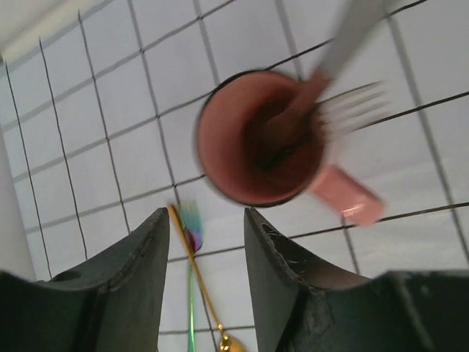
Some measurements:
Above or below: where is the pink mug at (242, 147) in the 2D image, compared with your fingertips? Above.
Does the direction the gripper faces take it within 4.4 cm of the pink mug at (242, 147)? No.
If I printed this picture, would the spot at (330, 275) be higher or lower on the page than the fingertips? Lower.
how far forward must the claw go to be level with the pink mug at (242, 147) 96 mm.
